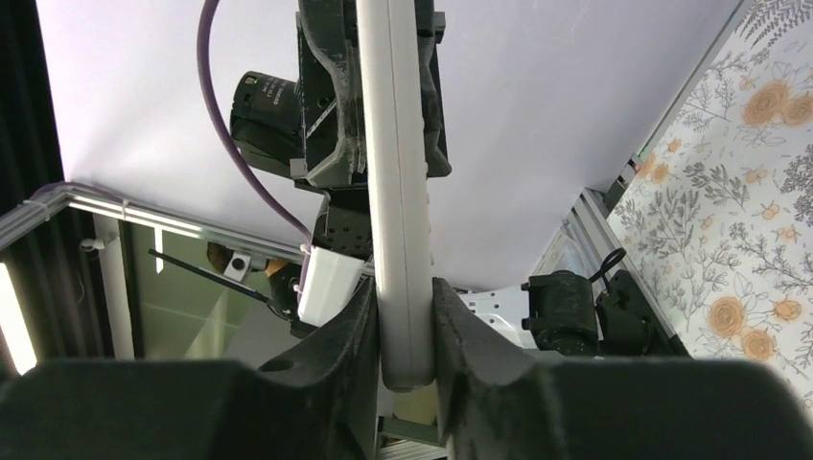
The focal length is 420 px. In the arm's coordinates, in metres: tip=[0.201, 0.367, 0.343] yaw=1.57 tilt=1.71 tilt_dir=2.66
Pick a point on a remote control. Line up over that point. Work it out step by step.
Remote control: at (394, 192)
Spot straight below the gripper: right of the picture
Offset right in the picture ≈ 0.038 m, after correcting for the viewing angle (in raw pixels, the point is left of the landing spot)
Offset up in the picture ≈ -0.020 m
Picture right, in the arm's axes = (cos(yaw), sin(yaw)) = (cos(1.57), sin(1.57)) = (0.001, 1.000)
Picture up, in the arm's axes = (-sin(yaw), cos(yaw)) = (-1.000, 0.001)
Move = offset right × picture right + offset up × picture up = 0.038 × (0.001, 1.000) + (-0.020) × (-1.000, 0.001) = (0.020, 0.038) m
Goal = tip + move = (0.201, 0.367) + (0.020, 0.038) = (0.221, 0.405) m
Distance to move = √(0.020² + 0.038²) = 0.043 m
Lined up before the move (within 0.02 m)? 0.043 ≥ 0.02, so no
